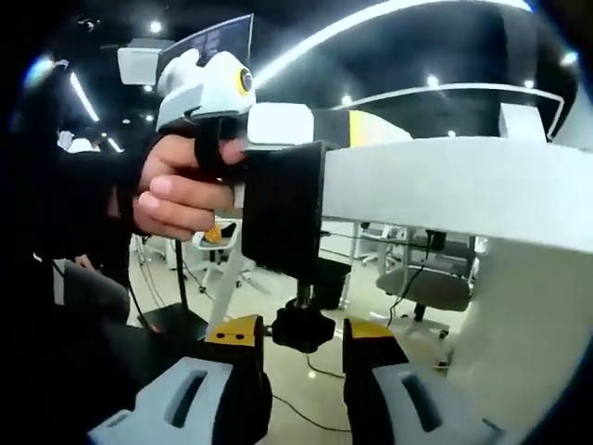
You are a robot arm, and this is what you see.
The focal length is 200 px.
- Looking at this photo, is the point at <239, 94> or the point at <337, 162> farther from where the picture was taken?
- The point at <239, 94>
- Which object, the point at <352, 184> or the point at <338, 311>, has more distance to the camera?
- The point at <338, 311>
- How far does the camera sit from the point at <229, 113>?
- 3.5 inches
